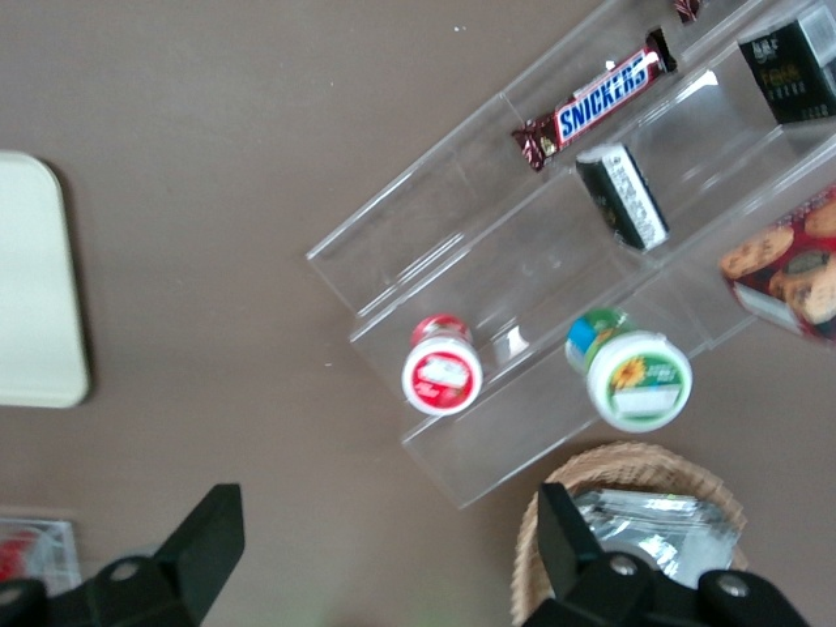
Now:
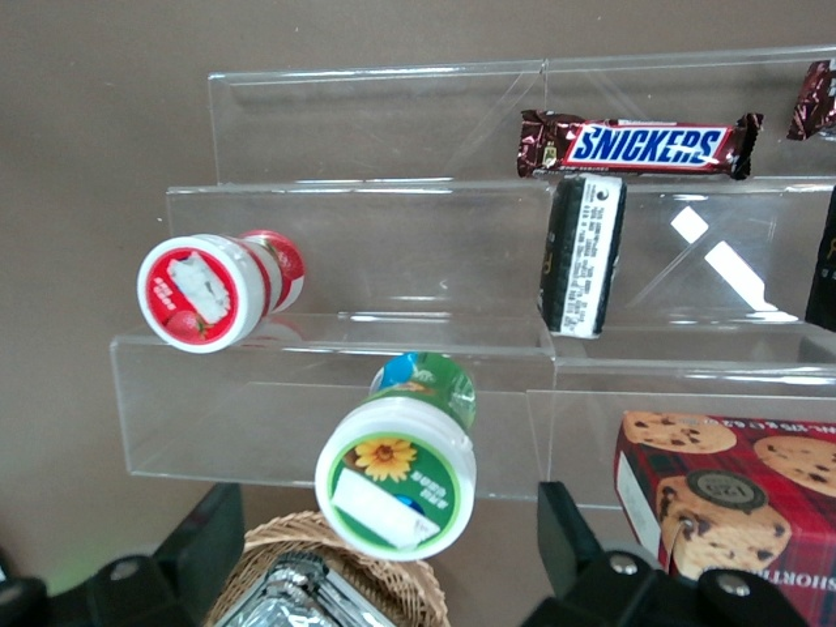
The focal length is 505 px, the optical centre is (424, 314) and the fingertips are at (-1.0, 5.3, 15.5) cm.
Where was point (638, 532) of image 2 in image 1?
[773, 320]
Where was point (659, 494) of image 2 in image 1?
[773, 290]
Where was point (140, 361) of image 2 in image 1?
[427, 440]
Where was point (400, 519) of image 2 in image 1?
[656, 398]
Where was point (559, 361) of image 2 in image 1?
[660, 264]
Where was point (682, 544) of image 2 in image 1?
[804, 303]
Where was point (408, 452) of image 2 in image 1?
[637, 364]
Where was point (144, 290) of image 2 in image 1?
[415, 396]
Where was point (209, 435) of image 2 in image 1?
[493, 452]
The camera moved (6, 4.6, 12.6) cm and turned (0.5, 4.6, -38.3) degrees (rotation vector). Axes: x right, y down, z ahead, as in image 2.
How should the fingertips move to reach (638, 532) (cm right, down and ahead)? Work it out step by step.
Same point in image 1: (773, 320)
Lens distortion: small, but the point shifts too little to triangulate reliably
Depth ≈ 19.8 cm
Right of the camera ≈ 8.5 cm
Down from the camera ≈ 8.7 cm
From the fingertips = (right, down, depth) − fingertips = (8.5, 8.7, 19.8) − (-1.0, 5.3, 15.5) = (9.5, 3.4, 4.3) cm
Is that point where the fingertips would close? no
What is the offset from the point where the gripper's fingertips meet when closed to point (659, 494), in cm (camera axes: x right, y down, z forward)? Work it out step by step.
Same point in image 1: (773, 290)
Lens distortion: small
Without the rotation = (773, 290) rotated by (-0.5, -4.6, 38.3) degrees = (661, 494)
Shift in x = 661 − 659 = 2 px, too small to triangulate
Depth ≈ 18.1 cm
Right of the camera = (x − centre x) × depth ÷ focal length = (659 − 424) × 18.1 ÷ 505 = 8.4 cm
Down from the camera = (y − centre y) × depth ÷ focal length = (494 − 314) × 18.1 ÷ 505 = 6.5 cm
From the fingertips = (right, down, depth) − fingertips = (8.4, 6.5, 18.1) − (-1.0, 5.3, 15.5) = (9.4, 1.2, 2.6) cm
Is that point where the fingertips would close? no
